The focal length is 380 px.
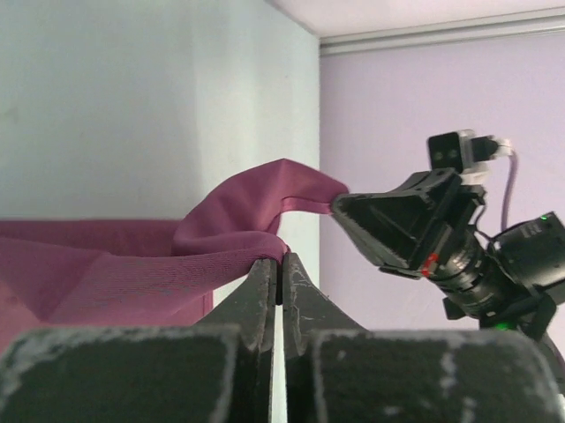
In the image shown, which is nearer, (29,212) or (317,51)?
(29,212)

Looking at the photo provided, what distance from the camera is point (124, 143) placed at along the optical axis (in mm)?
312

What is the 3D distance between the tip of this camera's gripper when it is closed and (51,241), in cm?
19.2

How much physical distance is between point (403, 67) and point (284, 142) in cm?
29.5

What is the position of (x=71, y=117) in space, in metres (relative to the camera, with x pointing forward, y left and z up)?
(0.268, 0.149, 0.066)

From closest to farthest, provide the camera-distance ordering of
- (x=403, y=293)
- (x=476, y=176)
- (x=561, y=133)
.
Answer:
(x=476, y=176), (x=561, y=133), (x=403, y=293)

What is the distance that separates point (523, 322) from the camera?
33.6 cm

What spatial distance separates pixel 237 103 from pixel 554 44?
0.531m

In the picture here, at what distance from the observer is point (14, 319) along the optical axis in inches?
9.28

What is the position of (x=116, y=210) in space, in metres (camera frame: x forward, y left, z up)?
(0.308, 0.134, 0.001)

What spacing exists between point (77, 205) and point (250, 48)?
1.018 ft

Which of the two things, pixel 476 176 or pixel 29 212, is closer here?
pixel 29 212

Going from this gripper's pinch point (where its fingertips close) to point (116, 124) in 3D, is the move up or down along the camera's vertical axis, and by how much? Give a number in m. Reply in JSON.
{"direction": "up", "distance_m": 0.088}

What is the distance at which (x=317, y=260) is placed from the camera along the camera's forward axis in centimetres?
77.3

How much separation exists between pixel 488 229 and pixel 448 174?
1.437ft

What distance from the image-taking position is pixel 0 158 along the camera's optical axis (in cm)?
22.8

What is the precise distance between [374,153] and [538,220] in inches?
17.16

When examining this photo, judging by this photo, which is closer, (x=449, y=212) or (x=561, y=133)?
(x=449, y=212)

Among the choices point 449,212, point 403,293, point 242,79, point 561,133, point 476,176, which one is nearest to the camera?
point 449,212

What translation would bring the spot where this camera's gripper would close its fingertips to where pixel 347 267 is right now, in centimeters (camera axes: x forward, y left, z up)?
(66.4, -14.0, -10.2)

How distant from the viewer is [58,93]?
258 millimetres

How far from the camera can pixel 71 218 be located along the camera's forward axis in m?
0.271

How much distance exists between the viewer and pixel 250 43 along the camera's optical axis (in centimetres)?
48.2

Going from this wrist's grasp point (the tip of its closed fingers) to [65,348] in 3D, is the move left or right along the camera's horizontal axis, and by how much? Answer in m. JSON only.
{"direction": "left", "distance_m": 0.019}

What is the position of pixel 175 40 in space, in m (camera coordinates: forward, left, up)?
(0.358, 0.101, 0.161)

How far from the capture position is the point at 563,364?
351 mm

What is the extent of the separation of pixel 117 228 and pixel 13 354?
0.300 metres
